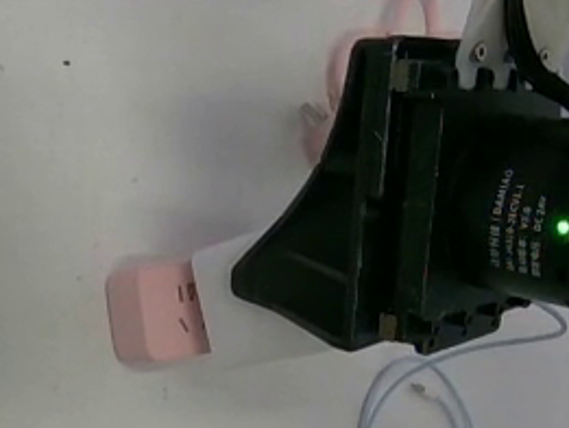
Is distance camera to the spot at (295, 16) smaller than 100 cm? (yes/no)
yes

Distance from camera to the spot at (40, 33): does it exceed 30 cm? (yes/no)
yes

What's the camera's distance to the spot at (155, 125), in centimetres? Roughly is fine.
I'd say 43 cm.

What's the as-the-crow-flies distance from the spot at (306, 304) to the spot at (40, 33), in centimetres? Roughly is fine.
About 18 cm apart.

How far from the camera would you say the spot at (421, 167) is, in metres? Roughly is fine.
The spot at (421, 167) sits about 0.27 m away.

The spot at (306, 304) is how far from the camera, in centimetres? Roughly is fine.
Estimated at 32 cm.

